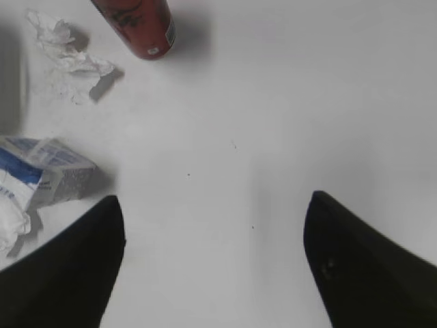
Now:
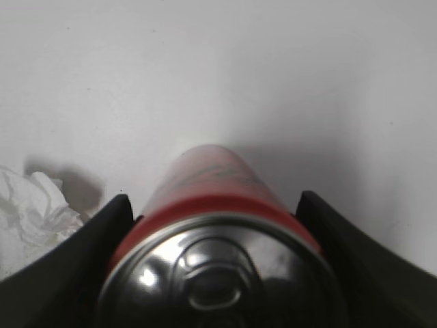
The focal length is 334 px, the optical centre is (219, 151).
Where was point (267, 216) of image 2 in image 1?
moved
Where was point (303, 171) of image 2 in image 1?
[204, 23]
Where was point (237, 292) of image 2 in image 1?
out of view
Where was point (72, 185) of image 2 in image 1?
[72, 35]
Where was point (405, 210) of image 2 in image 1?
[267, 43]
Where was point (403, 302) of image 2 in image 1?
on the gripper
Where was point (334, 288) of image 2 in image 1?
on the gripper
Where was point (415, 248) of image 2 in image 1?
[275, 67]
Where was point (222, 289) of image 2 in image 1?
out of view
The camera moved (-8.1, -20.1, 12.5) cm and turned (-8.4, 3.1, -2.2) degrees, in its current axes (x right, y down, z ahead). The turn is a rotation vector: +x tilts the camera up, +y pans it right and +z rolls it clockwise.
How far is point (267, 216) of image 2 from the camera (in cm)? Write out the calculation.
Same point in image 1: it moved, so can't triangulate
Depth ≈ 7.6 cm
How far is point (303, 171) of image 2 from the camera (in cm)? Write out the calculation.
Same point in image 1: (204, 23)
Lens distortion: small
Corrected for the turn = (204, 23) rotated by (8.4, -3.1, 2.2) degrees = (190, -38)
Disparity in y = -38 - 171 = -209 px
Pixels from centre = -38 - 151 = -189 px
Depth = (focal length · move down - pixels from centre · move ahead) / disparity = (334 · (-20.1) - (-189) · 12.5) / (-209) = (-6713.4 - (-2362.5)) / (-209) = -4350.9 / (-209) = 20.8 cm
